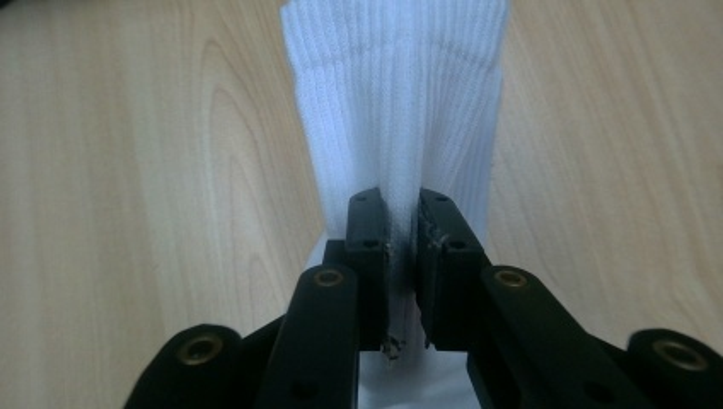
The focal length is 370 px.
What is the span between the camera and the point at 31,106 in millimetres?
189

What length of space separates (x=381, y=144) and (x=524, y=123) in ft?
0.36

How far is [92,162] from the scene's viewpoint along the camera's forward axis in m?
0.18

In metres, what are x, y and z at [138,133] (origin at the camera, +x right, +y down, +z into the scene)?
(-0.112, -0.035, 0.186)

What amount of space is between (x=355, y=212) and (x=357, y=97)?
4.0cm

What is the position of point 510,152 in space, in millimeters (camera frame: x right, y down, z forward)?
(73, -25, 181)

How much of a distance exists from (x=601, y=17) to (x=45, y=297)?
0.31 m

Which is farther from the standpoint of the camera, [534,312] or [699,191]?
[699,191]

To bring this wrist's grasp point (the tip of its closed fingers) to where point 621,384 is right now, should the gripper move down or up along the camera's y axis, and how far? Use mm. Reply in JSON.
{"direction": "down", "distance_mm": 17}

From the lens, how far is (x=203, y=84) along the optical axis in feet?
0.62

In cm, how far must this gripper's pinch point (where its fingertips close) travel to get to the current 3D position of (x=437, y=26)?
6.8

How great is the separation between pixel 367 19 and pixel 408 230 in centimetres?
6.8

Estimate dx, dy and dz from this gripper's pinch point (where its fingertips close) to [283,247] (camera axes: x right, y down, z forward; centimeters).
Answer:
(-4.5, 1.4, 6.1)

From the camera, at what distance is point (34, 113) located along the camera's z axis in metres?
0.19

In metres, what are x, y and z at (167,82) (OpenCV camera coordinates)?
(-0.100, -0.063, 0.191)

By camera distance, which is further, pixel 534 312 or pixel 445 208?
pixel 445 208

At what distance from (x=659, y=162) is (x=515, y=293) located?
16.6 cm

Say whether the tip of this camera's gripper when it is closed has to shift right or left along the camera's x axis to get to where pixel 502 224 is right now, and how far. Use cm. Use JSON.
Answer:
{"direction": "right", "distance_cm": 5.8}

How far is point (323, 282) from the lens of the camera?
0.236 feet

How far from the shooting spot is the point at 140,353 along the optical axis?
0.17m

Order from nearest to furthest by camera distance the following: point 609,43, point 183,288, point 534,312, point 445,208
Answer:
point 534,312, point 445,208, point 183,288, point 609,43

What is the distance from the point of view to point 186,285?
6.72 inches

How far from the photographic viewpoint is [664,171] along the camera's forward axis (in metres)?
0.18

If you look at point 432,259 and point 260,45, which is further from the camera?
point 260,45

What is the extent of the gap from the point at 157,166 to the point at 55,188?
51 mm

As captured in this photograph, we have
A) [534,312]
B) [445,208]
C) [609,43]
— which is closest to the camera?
[534,312]

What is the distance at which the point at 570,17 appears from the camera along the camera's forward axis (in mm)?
196
